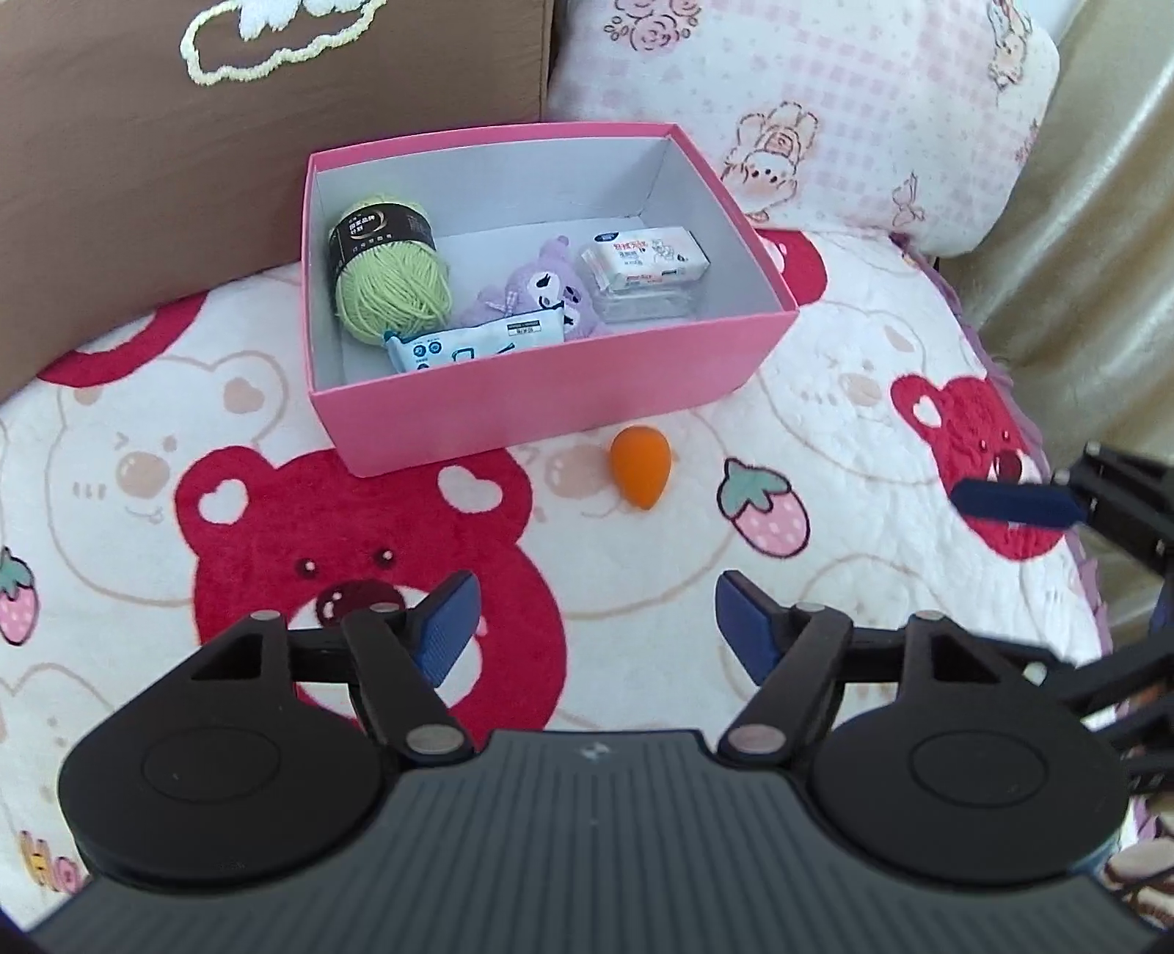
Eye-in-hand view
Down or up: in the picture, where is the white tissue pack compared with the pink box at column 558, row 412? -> Up.
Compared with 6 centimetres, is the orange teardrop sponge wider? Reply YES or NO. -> NO.
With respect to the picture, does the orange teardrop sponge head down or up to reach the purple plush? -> Up.
